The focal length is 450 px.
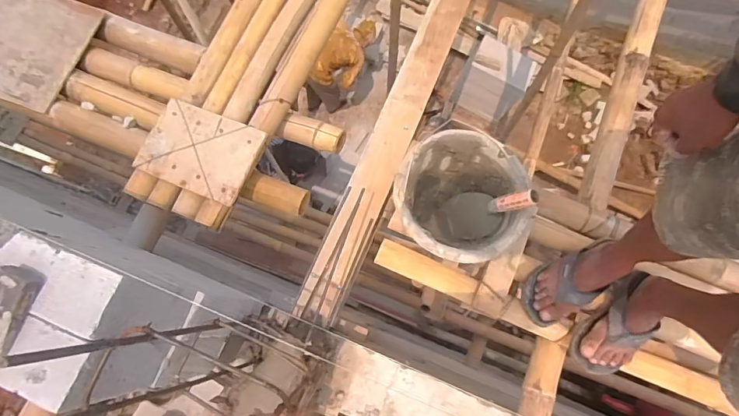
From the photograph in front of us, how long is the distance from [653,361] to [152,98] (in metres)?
1.27

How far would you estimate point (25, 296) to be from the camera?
1.533 feet

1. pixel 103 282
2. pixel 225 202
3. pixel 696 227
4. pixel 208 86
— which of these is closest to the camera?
pixel 103 282

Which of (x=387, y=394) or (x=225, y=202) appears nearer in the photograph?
(x=225, y=202)

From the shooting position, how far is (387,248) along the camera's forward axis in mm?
990

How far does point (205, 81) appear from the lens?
1.01 meters

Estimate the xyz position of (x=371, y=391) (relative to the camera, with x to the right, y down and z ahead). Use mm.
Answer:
(4, 412, 1019)

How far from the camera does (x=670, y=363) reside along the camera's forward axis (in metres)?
0.93

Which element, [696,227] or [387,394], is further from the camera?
[387,394]

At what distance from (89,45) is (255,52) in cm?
43.7

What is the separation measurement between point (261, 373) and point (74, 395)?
403 millimetres

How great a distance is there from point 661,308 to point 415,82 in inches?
29.60

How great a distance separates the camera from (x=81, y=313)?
1.564 ft

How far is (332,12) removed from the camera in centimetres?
105.6

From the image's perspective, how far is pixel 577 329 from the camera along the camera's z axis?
926mm

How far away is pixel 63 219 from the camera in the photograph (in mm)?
968

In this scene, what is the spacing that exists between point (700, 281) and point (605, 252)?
26.3 centimetres

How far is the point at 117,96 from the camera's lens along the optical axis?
1068mm

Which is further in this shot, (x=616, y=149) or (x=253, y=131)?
(x=616, y=149)

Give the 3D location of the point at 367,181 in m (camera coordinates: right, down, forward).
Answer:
(-0.005, -0.066, 1.114)

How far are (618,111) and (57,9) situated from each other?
1382 mm

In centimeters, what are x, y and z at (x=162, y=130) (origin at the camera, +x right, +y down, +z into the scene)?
(-44.0, -16.5, 96.6)

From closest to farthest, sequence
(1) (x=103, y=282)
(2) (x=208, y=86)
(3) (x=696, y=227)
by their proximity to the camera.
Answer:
(1) (x=103, y=282)
(3) (x=696, y=227)
(2) (x=208, y=86)
